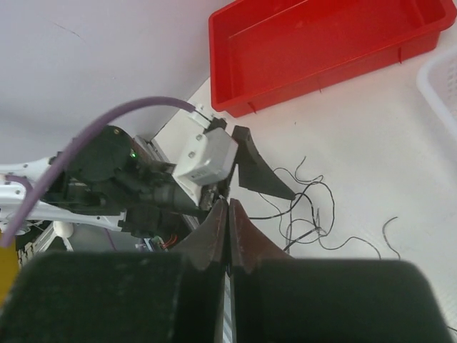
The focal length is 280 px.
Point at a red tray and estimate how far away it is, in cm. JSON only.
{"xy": [278, 50], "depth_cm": 65.5}
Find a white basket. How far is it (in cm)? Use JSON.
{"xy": [437, 78], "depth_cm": 40.0}
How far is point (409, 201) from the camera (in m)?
0.438
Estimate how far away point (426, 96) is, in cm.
38.0
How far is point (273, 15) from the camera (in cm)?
69.0
